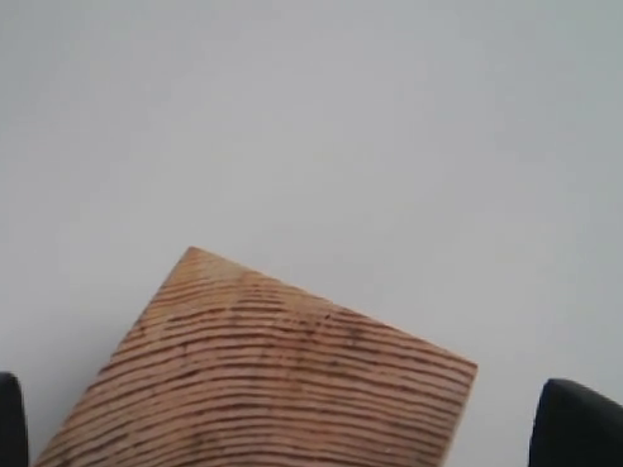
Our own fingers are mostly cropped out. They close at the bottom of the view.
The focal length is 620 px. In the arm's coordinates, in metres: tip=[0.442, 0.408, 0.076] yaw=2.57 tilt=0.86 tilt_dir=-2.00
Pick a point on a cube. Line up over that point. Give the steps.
Cube: pixel (261, 443)
Where the gripper would land: (287, 466)
Offset right in the picture: about -0.005 m
Offset up in the picture: about 0.005 m
Picture right, in the arm's axes = (cos(yaw), sin(yaw)) = (cos(2.57), sin(2.57)) = (-0.841, 0.541)
Picture up, in the arm's axes = (-sin(yaw), cos(yaw)) = (-0.541, -0.841)
Move = offset right * picture right + offset up * picture up = -0.005 * (-0.841, 0.541) + 0.005 * (-0.541, -0.841) = (0.001, -0.007) m
New position = tip + move = (0.442, 0.408) + (0.001, -0.007) = (0.443, 0.401) m
Length of the move = sqrt(0.001^2 + (-0.007)^2) = 0.007 m
Lined up before the move (within 0.02 m)? 0.007 < 0.02, so yes
